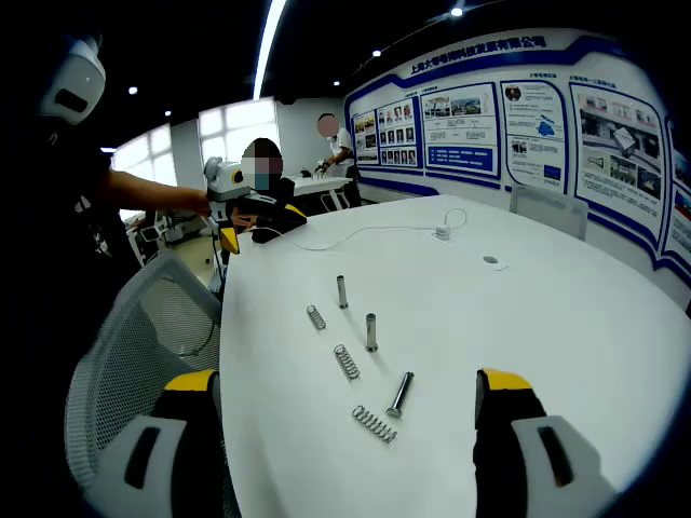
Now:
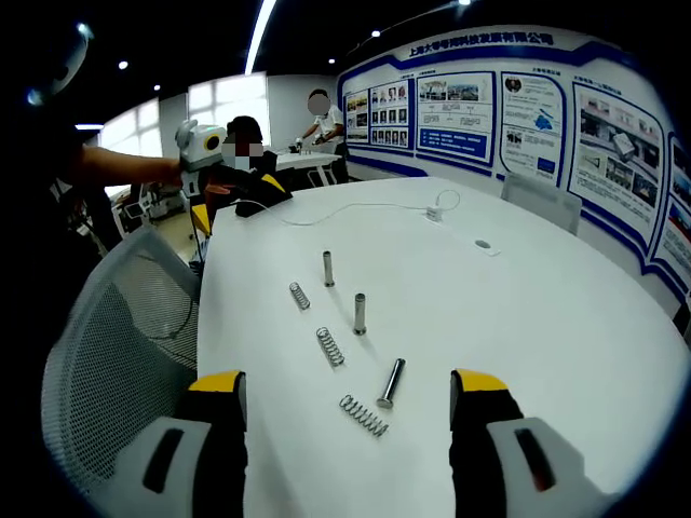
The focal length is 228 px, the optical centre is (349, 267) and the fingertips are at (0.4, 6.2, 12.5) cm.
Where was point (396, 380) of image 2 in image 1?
[405, 391]
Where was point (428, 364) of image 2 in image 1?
[436, 375]
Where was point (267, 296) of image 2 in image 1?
[286, 317]
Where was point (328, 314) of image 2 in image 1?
[343, 333]
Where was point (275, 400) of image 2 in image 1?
[293, 412]
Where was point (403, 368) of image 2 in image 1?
[411, 380]
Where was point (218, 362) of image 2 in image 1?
[240, 377]
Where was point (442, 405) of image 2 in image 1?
[451, 412]
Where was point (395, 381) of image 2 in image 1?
[404, 392]
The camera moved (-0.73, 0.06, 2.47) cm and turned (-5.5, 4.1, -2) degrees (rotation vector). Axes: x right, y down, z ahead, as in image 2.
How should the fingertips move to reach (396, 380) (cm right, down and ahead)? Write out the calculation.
Match in image 1: (405, 391)
Lens distortion: too large to triangulate
Depth ≈ 21.1 cm
Right of the camera ≈ 4.9 cm
Down from the camera ≈ 11.7 cm
From the fingertips = (right, down, depth) - fingertips = (4.9, 11.7, 21.1) - (0.4, 6.2, 12.5) = (4.5, 5.5, 8.6) cm
If I closed now, would that point be between the fingertips? no
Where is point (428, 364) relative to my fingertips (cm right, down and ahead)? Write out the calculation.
Match in image 1: (436, 375)
Lens distortion: too large to triangulate
Depth ≈ 23.2 cm
Right of the camera ≈ 8.9 cm
Down from the camera ≈ 11.1 cm
From the fingertips = (right, down, depth) - fingertips = (8.9, 11.1, 23.2) - (0.4, 6.2, 12.5) = (8.5, 4.9, 10.7) cm
If I closed now, would that point be between the fingertips? no
